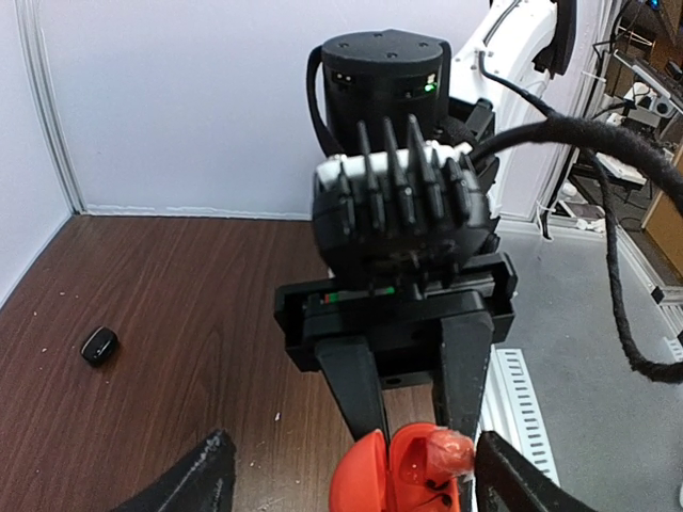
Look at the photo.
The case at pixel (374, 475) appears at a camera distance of 9.1 centimeters.
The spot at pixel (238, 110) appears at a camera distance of 55.0 centimeters.
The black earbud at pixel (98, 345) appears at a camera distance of 37.5 centimeters.
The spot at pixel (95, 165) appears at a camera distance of 60.2 centimeters.
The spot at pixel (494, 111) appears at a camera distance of 22.2 centimeters.
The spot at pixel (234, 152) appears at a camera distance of 60.2 centimeters.
